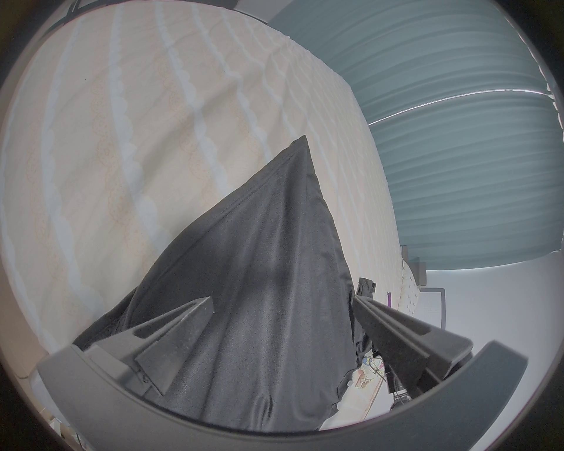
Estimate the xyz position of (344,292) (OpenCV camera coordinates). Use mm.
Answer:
(128, 137, 281)

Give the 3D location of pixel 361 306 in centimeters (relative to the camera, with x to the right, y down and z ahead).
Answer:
(4.7, 4.7, 7.6)

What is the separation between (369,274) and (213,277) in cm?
45.9

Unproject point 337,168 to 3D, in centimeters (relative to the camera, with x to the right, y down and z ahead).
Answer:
(13.1, -13.0, 32.7)

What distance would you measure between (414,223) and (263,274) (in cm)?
175.2

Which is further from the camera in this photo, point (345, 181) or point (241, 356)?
point (345, 181)

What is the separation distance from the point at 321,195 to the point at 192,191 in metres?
0.19

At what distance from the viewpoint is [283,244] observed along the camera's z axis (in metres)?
0.18

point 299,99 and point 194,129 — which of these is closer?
point 194,129

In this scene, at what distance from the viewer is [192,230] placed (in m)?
0.12

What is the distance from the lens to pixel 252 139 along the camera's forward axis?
0.563 ft

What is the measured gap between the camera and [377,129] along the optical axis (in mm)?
1058

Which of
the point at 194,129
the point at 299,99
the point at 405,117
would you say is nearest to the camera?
the point at 194,129

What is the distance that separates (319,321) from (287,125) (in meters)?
0.33

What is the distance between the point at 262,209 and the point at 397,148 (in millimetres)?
1496

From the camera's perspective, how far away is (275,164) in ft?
0.62

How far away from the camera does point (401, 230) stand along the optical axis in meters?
1.38

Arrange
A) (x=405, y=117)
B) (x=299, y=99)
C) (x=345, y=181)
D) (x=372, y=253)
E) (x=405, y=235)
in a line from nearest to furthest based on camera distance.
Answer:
(x=299, y=99) < (x=345, y=181) < (x=372, y=253) < (x=405, y=117) < (x=405, y=235)

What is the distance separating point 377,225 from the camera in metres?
0.54

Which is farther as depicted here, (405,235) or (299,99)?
(405,235)

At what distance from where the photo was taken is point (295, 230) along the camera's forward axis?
191 millimetres

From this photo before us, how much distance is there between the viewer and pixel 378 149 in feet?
3.77

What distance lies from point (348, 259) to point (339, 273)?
60 mm
